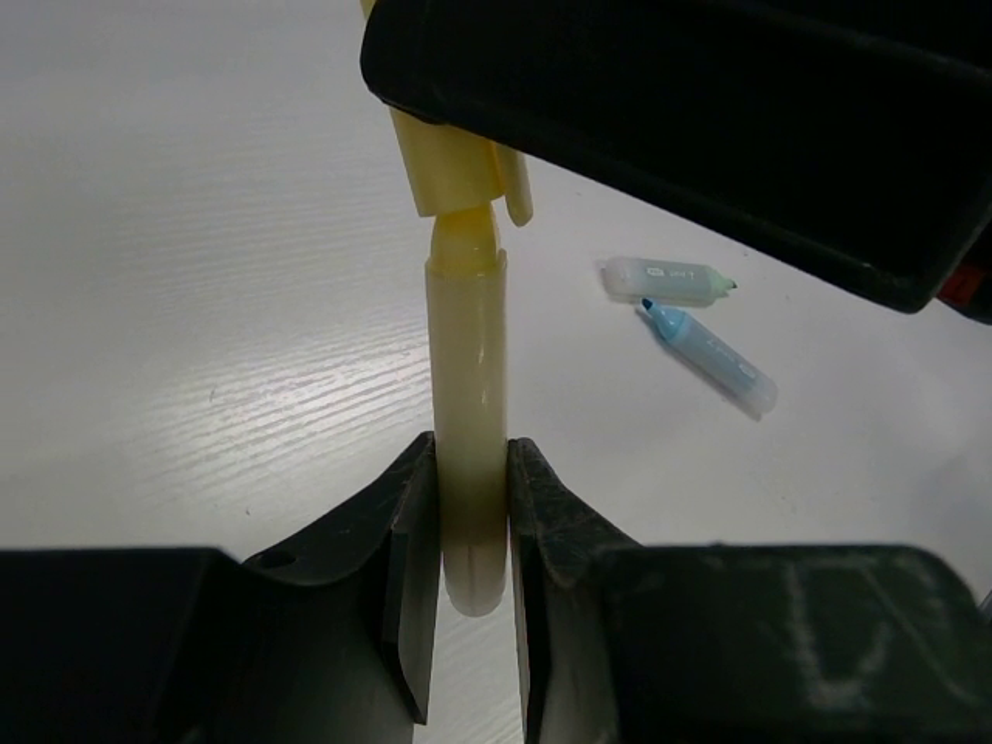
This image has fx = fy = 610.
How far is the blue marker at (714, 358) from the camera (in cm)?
37.5
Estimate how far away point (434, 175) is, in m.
0.101
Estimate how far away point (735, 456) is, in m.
0.350
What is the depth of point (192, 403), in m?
0.233
